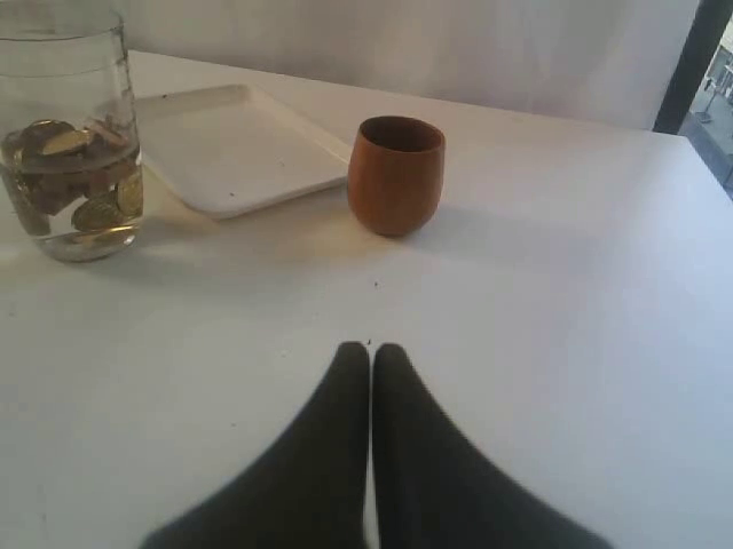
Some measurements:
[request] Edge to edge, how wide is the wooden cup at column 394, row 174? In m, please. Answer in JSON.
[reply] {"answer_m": 0.071}
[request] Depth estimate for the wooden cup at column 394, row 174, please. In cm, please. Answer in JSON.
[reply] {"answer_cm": 40.0}
